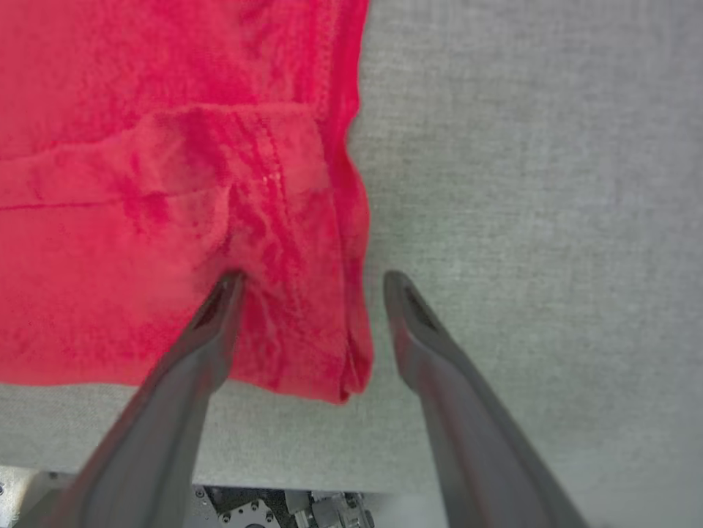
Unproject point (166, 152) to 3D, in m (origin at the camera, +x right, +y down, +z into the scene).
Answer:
(-0.051, -0.031, 0.093)

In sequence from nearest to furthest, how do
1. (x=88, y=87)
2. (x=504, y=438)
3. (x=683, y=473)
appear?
(x=504, y=438), (x=88, y=87), (x=683, y=473)

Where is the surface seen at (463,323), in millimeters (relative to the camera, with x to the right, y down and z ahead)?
(35, 19, 118)

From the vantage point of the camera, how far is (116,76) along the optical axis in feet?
0.302

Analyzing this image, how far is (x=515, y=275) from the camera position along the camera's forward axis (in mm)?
116

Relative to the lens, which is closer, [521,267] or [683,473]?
[521,267]

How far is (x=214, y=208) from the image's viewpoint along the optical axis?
100mm

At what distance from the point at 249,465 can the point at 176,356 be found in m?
0.076

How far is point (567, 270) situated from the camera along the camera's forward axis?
0.118 meters

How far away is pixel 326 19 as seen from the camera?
0.094 meters

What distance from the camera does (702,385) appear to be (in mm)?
134

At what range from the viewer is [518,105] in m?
0.109

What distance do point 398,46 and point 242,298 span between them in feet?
0.276

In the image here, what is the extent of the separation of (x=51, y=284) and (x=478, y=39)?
0.486 feet

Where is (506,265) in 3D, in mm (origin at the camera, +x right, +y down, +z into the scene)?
(47, 0, 116)

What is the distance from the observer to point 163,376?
2.68 inches

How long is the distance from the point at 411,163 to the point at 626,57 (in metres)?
0.072

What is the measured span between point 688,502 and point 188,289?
209 mm

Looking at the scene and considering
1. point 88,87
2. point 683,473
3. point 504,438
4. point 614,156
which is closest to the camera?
point 504,438

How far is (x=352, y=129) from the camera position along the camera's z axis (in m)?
0.103

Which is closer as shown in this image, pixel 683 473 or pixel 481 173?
pixel 481 173

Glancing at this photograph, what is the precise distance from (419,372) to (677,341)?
10.4 centimetres
